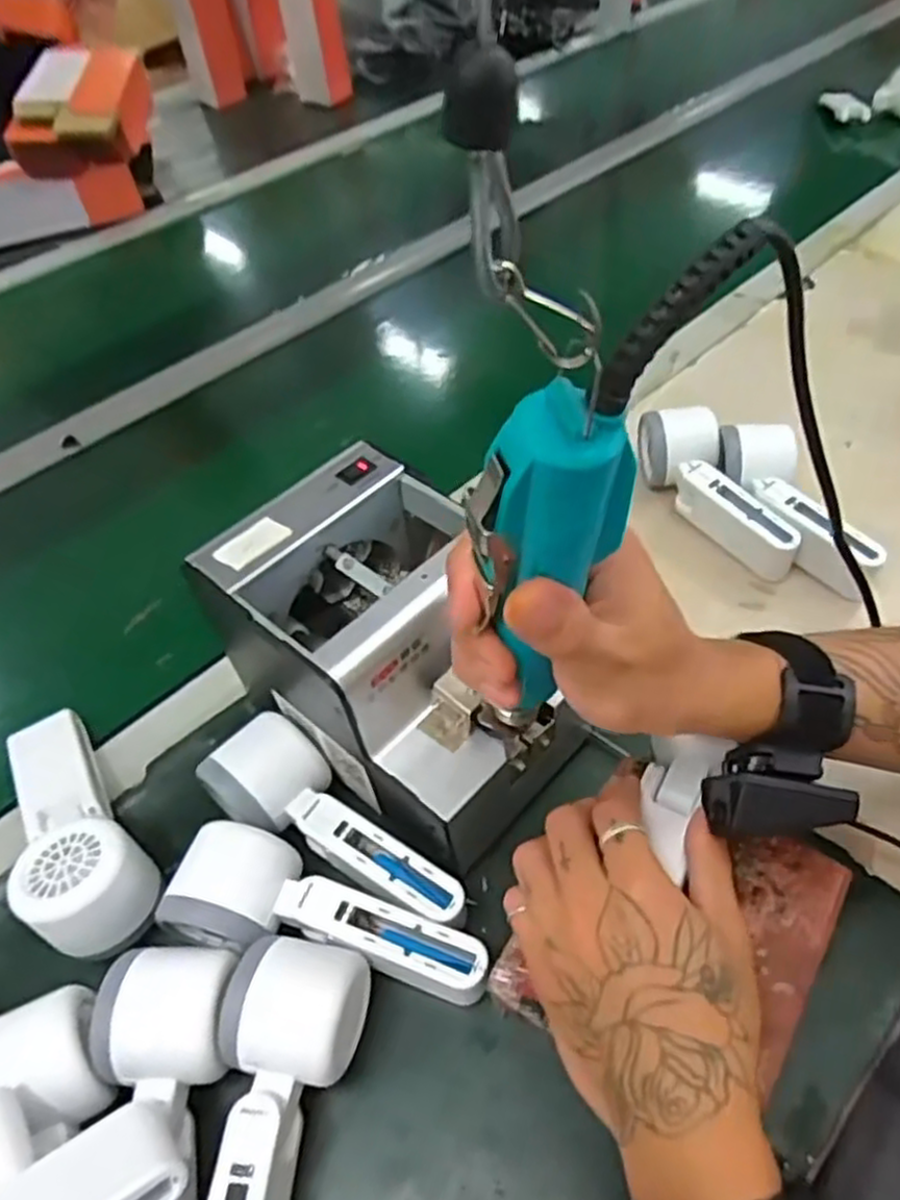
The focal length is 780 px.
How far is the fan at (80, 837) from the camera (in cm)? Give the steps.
Edges: (8, 738), (119, 954)
Real size ~ 13.5 cm
Size in pixels = sqrt((119 - 8)**2 + (954 - 738)**2) = 243 px
Distance from the camera = focal length * real size / size in pixels = 780 * 13.5 / 243 = 43.3 cm
